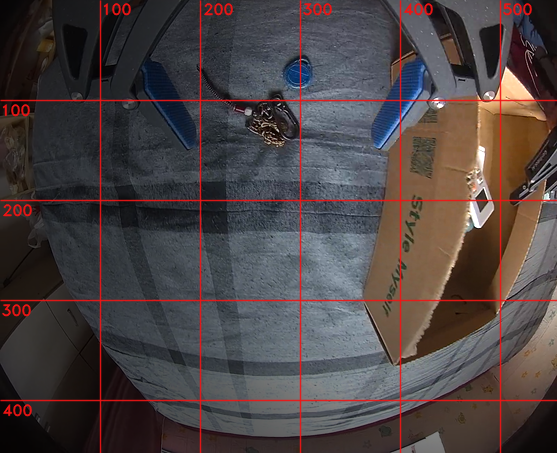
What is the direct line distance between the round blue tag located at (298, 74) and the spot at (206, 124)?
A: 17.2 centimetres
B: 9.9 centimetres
B

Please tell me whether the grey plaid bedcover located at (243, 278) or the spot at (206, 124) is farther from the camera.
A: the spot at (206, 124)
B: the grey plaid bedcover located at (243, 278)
B

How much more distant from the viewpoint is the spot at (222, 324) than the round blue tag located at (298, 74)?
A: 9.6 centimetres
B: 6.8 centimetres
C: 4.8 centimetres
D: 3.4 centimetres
A

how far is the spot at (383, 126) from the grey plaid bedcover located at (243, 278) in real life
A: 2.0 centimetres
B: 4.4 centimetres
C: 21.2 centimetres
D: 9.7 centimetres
C

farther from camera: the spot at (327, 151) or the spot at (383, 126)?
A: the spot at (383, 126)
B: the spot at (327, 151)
B

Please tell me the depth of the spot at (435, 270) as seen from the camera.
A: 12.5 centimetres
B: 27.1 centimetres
A

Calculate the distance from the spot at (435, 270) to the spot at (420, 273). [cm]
1.9 centimetres.

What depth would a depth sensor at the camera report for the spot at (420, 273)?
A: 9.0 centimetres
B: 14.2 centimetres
B

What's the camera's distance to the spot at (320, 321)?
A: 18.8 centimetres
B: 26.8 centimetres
B

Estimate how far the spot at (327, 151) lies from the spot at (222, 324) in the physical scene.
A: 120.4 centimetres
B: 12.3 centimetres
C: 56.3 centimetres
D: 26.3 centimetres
D

